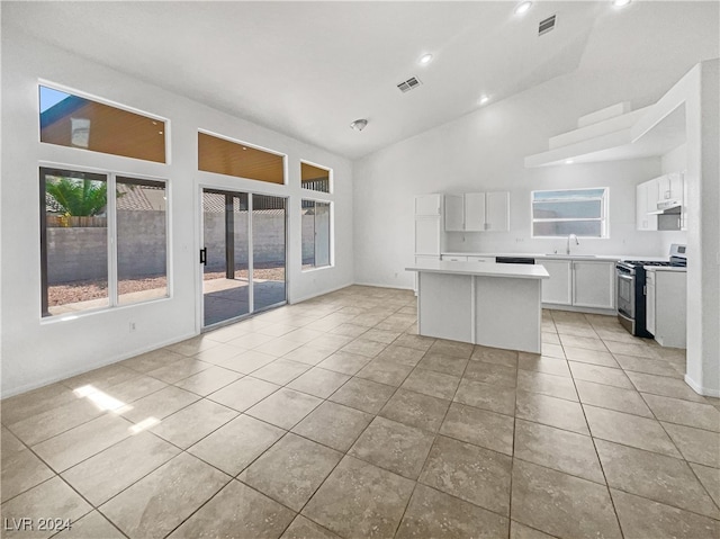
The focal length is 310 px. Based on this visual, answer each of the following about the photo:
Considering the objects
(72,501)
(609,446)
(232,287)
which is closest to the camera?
(72,501)

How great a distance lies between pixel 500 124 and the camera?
256 inches

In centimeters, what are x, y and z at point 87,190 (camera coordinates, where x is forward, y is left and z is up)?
(335, 294, 85)

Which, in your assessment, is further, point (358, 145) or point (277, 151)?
point (358, 145)

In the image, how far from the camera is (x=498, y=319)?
385 cm

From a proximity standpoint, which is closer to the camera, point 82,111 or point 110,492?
point 110,492

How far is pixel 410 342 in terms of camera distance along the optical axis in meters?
4.06

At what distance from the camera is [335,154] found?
7688 millimetres

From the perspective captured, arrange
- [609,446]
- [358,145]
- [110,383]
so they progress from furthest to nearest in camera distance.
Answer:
1. [358,145]
2. [110,383]
3. [609,446]

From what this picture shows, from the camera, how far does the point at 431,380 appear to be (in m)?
3.01

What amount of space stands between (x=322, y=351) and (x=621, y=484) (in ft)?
9.27

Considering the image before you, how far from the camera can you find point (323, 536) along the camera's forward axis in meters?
1.45

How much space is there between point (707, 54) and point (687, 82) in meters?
1.80

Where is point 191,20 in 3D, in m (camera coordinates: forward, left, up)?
(2.94, 1.59, 2.36)

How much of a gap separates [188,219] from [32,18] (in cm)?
221

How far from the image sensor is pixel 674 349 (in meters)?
3.71

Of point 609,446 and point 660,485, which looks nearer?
point 660,485

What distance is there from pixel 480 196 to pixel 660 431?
5.13 meters

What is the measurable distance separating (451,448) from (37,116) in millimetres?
4523

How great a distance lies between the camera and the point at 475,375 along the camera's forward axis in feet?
10.2

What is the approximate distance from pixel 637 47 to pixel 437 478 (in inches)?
238

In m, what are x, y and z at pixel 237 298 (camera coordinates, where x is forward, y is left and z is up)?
(5.66, 2.23, -0.53)

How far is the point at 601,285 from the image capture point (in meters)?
5.23
